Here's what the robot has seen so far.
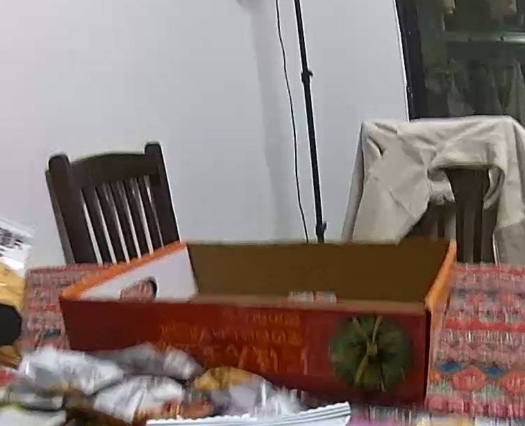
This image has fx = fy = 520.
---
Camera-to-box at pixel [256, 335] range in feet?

About 1.2 feet.

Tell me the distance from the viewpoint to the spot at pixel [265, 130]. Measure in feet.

About 6.9 feet.

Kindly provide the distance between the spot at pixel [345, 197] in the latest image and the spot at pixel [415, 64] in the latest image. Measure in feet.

About 2.0 feet.

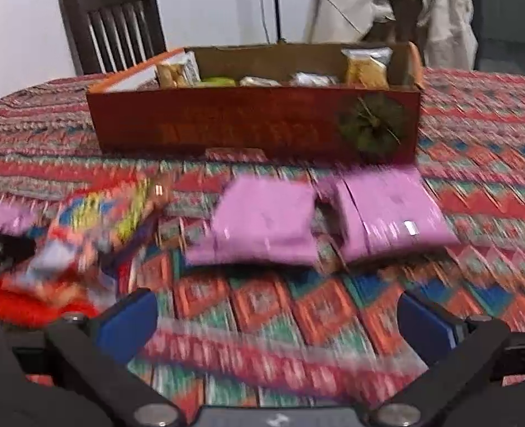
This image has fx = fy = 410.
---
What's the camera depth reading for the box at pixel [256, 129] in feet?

About 1.1 feet.

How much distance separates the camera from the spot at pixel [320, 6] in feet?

About 3.9 feet.

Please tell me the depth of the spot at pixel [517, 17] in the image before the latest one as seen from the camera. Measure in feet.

About 6.1 feet.

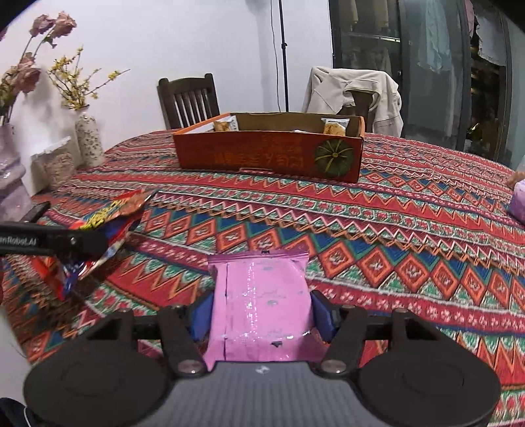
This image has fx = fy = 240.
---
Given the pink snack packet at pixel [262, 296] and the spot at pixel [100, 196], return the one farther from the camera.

The spot at pixel [100, 196].

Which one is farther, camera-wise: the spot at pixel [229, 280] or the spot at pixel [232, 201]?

The spot at pixel [232, 201].

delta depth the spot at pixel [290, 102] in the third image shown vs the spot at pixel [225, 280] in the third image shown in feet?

About 5.2 feet.

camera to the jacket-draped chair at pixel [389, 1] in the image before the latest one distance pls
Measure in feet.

About 3.7 feet.

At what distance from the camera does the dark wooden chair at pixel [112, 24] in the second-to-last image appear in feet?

About 3.3 feet.

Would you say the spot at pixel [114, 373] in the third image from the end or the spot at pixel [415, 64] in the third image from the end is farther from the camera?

The spot at pixel [415, 64] in the third image from the end.

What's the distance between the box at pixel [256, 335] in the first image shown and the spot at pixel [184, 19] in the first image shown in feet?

About 4.8 feet.

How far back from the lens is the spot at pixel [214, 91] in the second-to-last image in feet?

About 1.1 feet.

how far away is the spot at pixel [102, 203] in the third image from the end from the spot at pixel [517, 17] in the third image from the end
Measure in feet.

About 5.8 feet.

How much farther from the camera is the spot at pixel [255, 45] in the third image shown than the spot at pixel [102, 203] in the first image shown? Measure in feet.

1.0 feet.

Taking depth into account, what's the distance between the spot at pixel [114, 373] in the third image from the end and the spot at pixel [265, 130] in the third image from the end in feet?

About 6.1 feet.

